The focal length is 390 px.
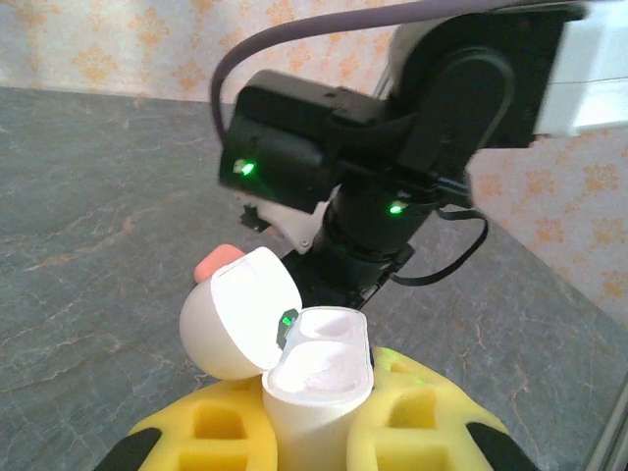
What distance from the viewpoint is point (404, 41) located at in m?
0.175

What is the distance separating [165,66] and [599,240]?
0.793 m

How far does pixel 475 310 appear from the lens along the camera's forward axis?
0.509m

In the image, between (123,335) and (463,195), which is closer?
(463,195)

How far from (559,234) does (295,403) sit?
0.810 metres

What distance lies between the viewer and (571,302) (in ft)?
2.050

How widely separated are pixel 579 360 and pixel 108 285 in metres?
0.579

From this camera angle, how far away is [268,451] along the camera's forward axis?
57 millimetres

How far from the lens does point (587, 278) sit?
2.291 feet

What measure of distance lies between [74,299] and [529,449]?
17.21 inches

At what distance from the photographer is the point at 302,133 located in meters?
0.200

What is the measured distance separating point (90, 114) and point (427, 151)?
19.64 inches

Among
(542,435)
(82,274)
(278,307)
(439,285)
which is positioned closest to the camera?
(278,307)

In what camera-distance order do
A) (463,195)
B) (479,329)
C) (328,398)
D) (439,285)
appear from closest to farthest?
1. (328,398)
2. (463,195)
3. (479,329)
4. (439,285)

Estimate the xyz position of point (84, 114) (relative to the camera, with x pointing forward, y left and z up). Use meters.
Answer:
(0.506, 0.297, 0.161)

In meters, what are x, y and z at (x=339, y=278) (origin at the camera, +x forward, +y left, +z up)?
(0.272, -0.021, -0.029)

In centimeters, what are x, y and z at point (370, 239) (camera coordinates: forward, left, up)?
(23.2, -3.7, -0.2)

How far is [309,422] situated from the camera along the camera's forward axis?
0.064 metres

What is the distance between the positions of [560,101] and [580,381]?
0.464m

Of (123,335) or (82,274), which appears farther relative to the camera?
(82,274)

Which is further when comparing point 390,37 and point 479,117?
point 390,37

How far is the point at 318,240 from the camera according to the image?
0.907ft

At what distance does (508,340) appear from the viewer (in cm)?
48.7
